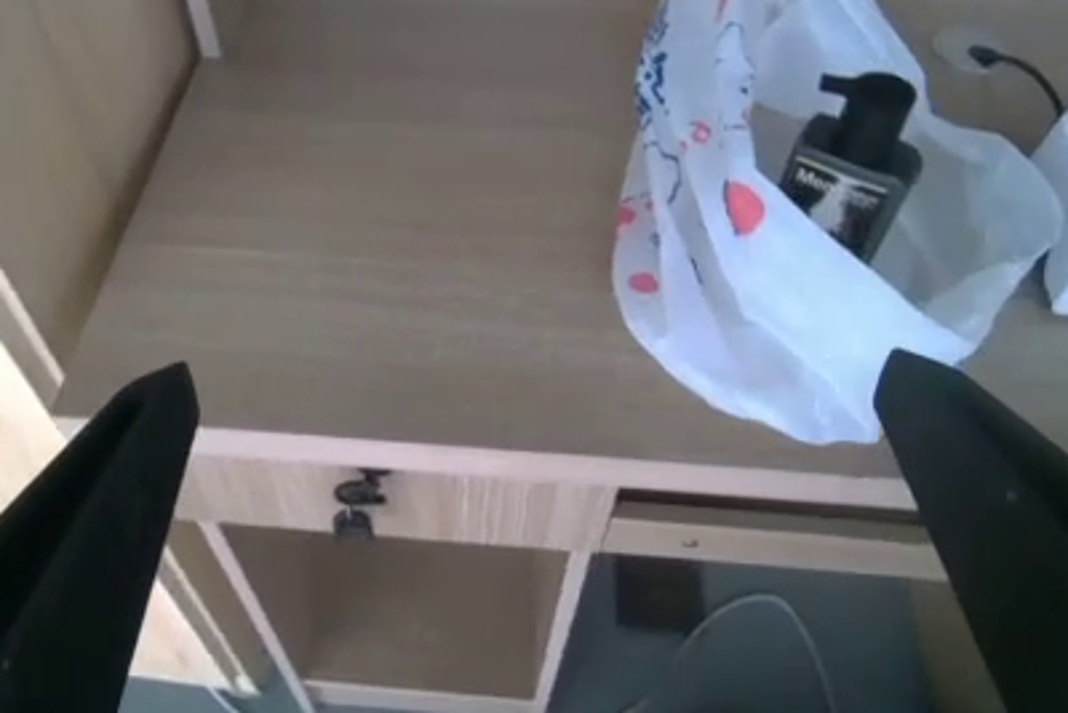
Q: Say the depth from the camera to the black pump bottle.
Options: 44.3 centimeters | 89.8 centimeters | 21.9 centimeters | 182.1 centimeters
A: 44.3 centimeters
